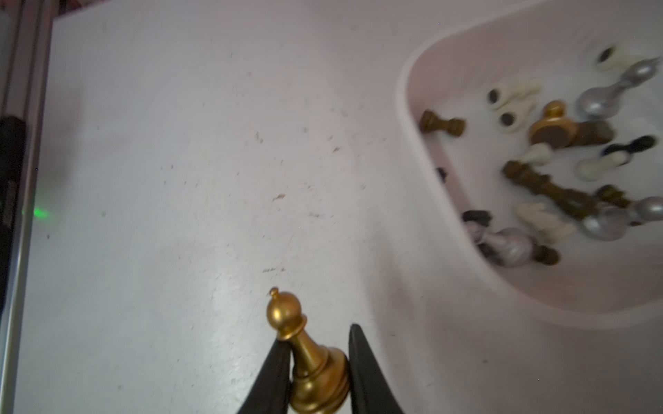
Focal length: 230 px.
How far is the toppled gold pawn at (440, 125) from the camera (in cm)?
17.9
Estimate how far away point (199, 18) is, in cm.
27.5
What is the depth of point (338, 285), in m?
0.174
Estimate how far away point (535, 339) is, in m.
0.151
